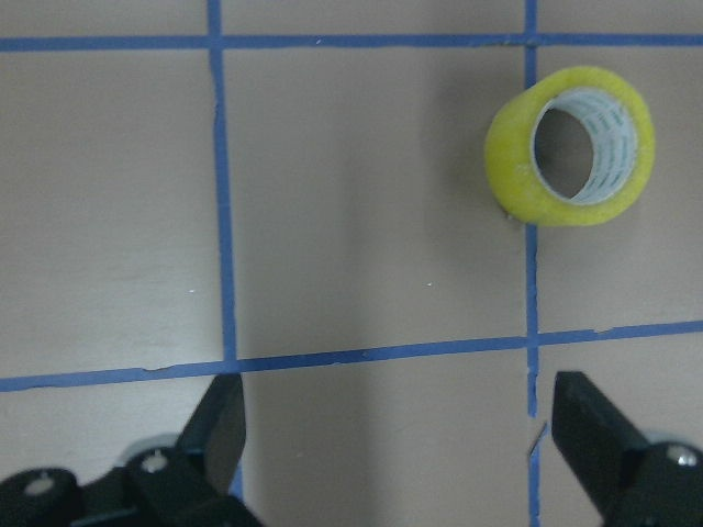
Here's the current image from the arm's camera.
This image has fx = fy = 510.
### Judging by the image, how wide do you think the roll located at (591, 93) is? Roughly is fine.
12 centimetres.

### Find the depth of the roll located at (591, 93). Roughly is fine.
36 centimetres.

